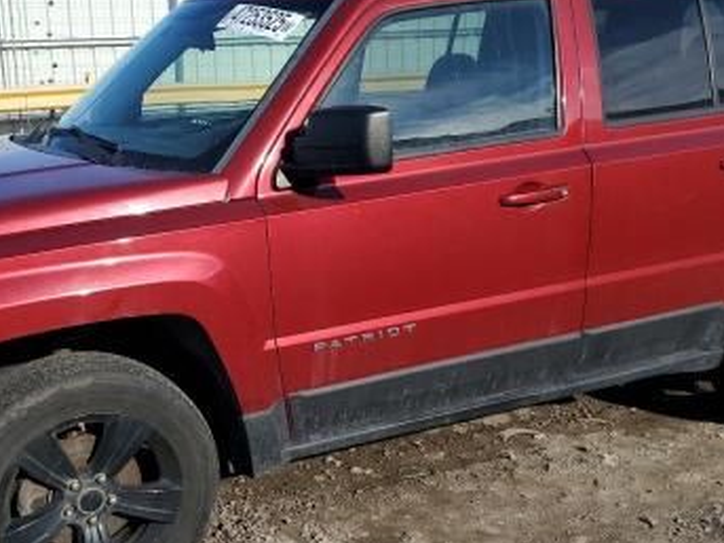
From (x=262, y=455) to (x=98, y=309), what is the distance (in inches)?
31.1

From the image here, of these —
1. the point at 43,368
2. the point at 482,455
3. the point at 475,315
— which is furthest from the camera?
the point at 482,455

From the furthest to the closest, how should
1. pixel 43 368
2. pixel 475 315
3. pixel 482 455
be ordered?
pixel 482 455 → pixel 475 315 → pixel 43 368

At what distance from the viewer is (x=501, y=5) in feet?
12.9

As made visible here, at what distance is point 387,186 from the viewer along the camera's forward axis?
358 centimetres

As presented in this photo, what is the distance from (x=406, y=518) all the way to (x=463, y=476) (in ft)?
1.50

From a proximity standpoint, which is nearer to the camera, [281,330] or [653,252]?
[281,330]

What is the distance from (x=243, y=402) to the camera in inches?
135

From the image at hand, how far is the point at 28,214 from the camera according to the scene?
123 inches

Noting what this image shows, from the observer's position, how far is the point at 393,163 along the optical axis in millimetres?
3571

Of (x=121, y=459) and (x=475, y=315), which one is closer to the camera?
(x=121, y=459)

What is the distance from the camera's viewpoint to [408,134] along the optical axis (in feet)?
12.2

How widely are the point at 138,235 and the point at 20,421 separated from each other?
65 cm

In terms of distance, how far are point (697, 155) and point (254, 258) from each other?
1.90 metres

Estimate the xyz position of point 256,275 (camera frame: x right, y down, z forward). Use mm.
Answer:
(-335, 14, 3356)

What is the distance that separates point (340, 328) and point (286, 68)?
35.0 inches

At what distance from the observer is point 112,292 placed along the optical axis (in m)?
3.11

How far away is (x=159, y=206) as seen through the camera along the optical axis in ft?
10.7

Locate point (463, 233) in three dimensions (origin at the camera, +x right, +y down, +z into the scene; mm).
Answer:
(348, -130, 3720)

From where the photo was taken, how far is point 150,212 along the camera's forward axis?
128 inches

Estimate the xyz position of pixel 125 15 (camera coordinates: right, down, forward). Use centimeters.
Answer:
(-377, -406, 1695)

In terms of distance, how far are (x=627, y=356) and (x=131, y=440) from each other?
6.85ft

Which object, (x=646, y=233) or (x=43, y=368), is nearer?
(x=43, y=368)
